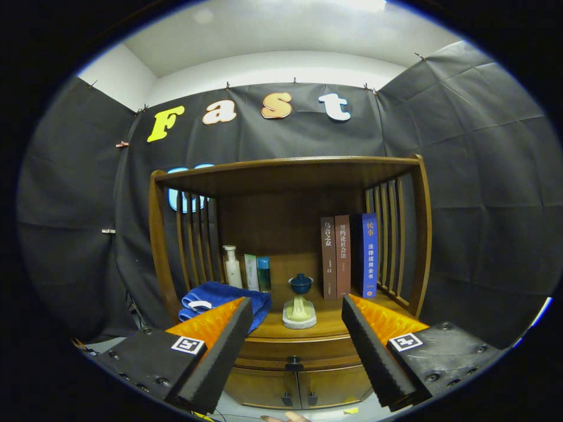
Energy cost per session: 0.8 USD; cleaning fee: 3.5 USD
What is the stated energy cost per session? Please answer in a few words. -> 0.8 USD
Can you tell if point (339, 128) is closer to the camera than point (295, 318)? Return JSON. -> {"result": false}
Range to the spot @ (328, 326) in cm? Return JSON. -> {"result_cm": 32.8}
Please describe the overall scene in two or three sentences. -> A wide-angle view shows a wooden cabinet with an open shelf holding upright books, several bottles or tubes, a blue cloth, and a dark blue object on a pale base. Dark cloth hangs on the walls behind it, with large colourful letters attached above the cabinet. Two gripper fingers with orange parts and black-and-white markers extend into the foreground.
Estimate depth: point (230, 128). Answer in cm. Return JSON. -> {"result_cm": 108.6}
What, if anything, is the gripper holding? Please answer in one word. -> Nothing
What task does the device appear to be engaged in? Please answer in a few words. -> Approaching items on a wooden shelf
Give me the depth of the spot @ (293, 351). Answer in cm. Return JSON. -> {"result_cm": 28.0}
